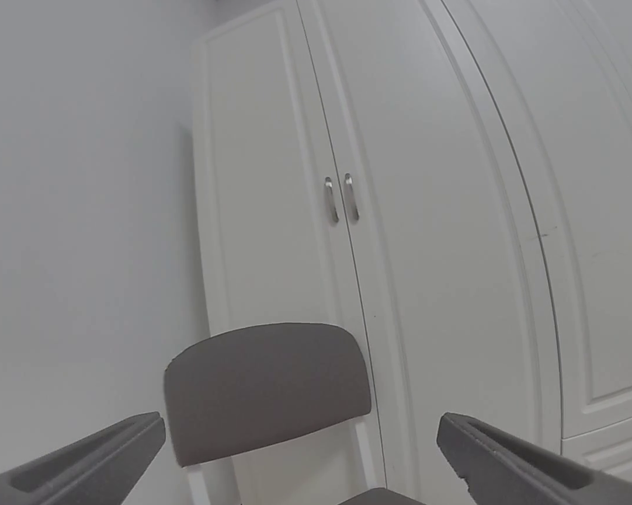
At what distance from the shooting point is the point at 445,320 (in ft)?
1.926

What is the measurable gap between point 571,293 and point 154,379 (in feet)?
3.364

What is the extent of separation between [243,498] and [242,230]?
2.348ft

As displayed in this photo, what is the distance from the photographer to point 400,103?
67.2 cm

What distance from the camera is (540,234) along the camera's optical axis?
1.807ft

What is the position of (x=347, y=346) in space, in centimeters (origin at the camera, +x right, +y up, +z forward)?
(6.4, -18.7, 58.8)

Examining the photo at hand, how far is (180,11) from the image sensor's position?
108.4cm

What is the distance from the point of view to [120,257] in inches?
27.72

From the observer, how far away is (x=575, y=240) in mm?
526

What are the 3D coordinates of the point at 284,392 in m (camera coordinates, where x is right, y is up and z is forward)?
(-0.053, -0.238, 0.483)

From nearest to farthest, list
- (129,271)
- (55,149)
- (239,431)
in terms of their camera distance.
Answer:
1. (239,431)
2. (55,149)
3. (129,271)

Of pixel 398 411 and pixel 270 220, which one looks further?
pixel 270 220

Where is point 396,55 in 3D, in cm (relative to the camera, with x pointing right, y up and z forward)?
(20.9, 50.5, 68.9)

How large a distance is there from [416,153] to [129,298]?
79.1cm

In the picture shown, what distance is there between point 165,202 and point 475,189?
2.842 ft

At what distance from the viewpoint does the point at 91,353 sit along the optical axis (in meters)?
0.570

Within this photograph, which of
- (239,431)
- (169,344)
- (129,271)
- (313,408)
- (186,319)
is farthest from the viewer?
(186,319)

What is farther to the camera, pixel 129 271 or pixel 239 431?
pixel 129 271

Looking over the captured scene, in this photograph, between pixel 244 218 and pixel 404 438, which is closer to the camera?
pixel 404 438

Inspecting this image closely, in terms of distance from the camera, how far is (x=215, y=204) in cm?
78.1

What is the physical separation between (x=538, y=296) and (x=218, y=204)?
0.784 m

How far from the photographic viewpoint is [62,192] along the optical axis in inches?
22.57

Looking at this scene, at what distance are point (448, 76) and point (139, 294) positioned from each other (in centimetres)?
96.7
